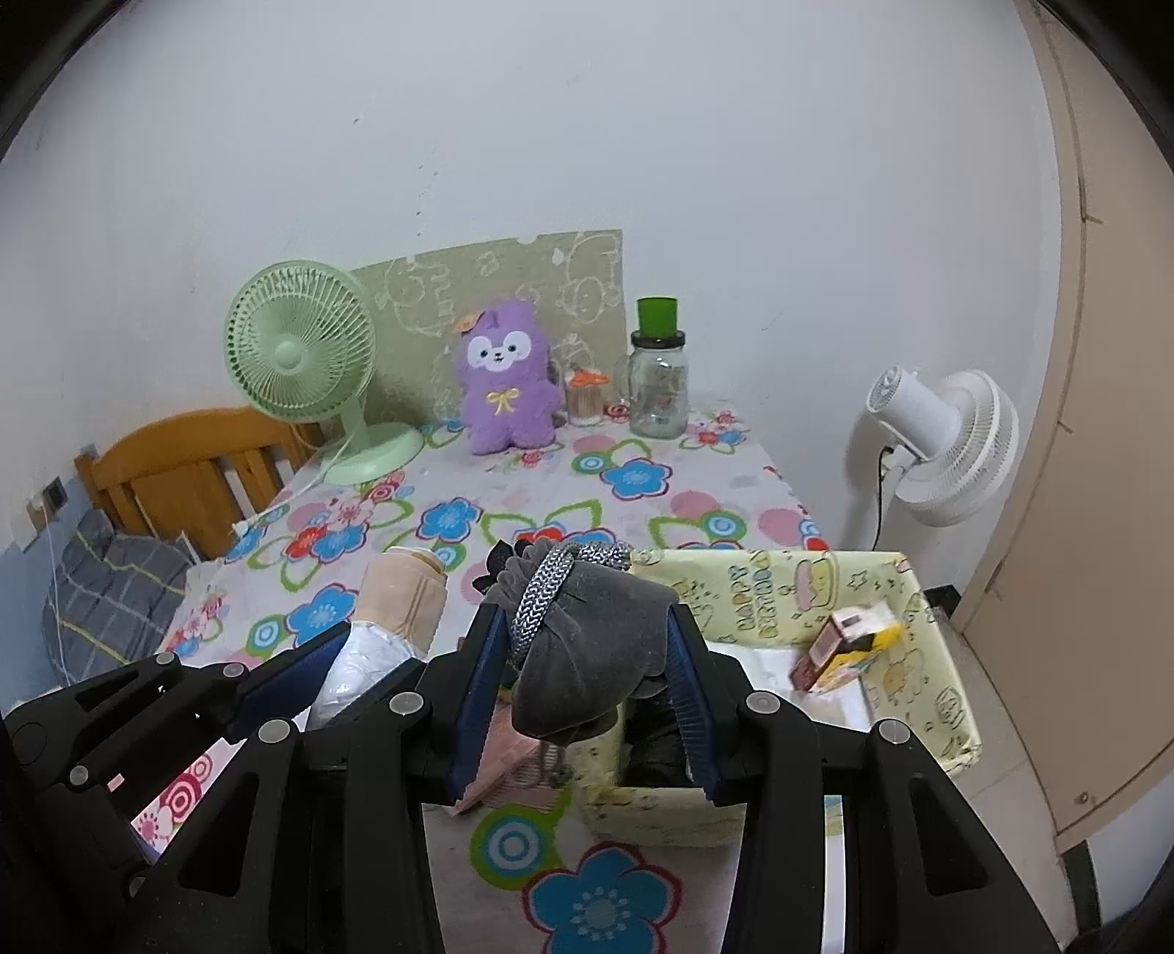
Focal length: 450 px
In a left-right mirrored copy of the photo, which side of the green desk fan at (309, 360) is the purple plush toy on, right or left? left
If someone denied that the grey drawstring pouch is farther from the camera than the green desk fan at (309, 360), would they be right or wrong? right
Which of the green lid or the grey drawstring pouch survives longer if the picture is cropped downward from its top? the grey drawstring pouch
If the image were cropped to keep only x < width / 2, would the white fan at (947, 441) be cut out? yes
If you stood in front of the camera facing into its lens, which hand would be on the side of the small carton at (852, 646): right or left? left
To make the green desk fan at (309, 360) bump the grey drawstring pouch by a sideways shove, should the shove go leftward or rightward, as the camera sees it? rightward
